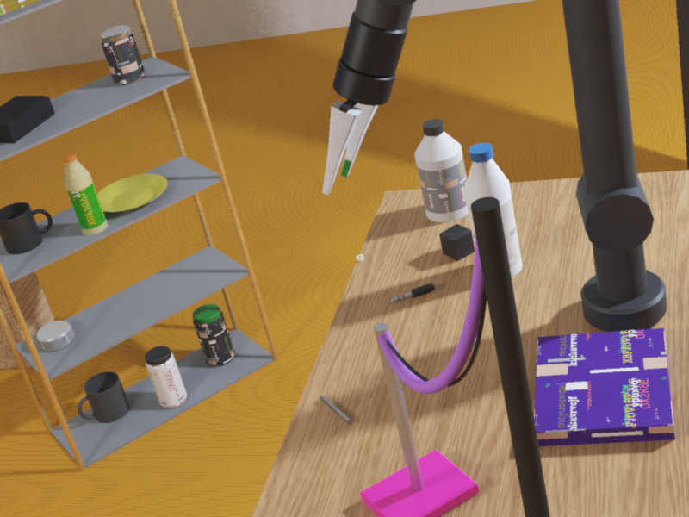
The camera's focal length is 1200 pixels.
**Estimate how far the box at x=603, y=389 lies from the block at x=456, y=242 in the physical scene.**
Somewhere around 0.4m.

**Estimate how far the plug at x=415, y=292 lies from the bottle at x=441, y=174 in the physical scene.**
Best guess: 0.2m.

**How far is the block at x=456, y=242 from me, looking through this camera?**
I'd say 1.7m.

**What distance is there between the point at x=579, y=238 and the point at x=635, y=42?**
2.9m

